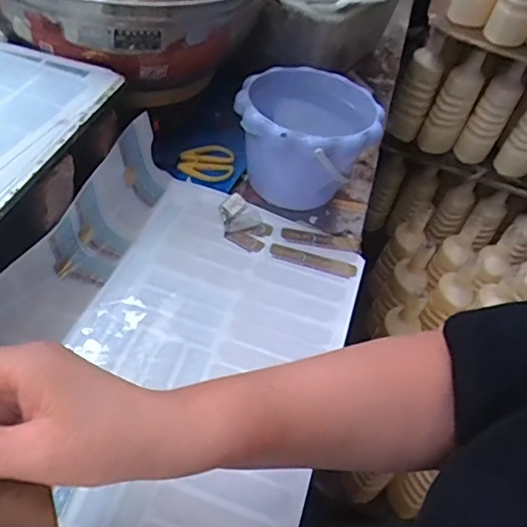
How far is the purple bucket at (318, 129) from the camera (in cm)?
65.1
